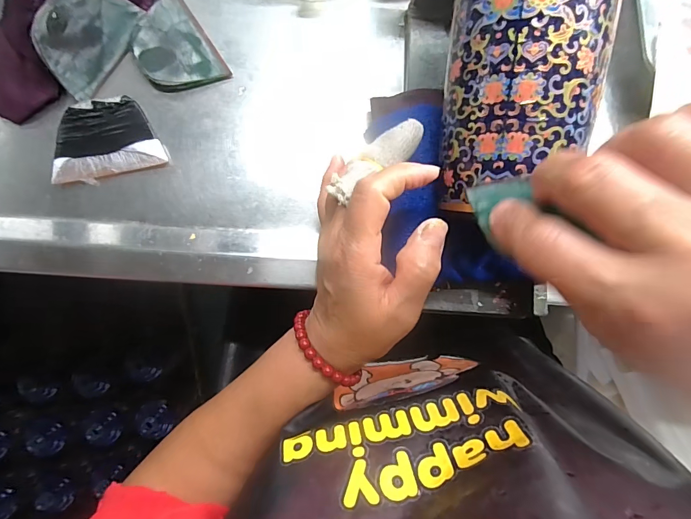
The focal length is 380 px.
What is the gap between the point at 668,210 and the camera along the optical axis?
0.418 ft

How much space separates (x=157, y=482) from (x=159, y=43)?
33.0 cm

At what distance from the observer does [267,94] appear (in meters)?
0.308

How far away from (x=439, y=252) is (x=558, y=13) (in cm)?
12.7

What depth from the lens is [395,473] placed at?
0.633 ft

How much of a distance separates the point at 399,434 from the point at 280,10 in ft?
1.090

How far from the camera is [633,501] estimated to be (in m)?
0.184

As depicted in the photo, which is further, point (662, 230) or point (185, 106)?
point (185, 106)

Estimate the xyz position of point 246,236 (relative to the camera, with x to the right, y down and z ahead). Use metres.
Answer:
(-0.078, -0.018, 0.296)

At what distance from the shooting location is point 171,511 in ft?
0.766

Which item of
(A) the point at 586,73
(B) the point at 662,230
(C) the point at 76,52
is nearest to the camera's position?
(B) the point at 662,230

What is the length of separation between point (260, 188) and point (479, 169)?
16.9 cm

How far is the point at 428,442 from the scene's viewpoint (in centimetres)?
20.3

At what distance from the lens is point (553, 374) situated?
0.937 feet

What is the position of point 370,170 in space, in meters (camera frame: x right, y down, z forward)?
(0.014, -0.052, 0.220)

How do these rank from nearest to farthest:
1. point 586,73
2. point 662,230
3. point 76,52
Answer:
1. point 662,230
2. point 586,73
3. point 76,52

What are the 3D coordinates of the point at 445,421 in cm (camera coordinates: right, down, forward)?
(5.4, 8.9, 21.2)

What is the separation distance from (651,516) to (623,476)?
0.018 metres

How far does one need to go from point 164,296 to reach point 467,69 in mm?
825

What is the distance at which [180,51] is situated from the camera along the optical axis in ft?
0.966

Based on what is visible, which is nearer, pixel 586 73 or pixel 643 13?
pixel 586 73

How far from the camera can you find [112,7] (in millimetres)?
283

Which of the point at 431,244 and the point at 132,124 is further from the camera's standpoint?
the point at 132,124
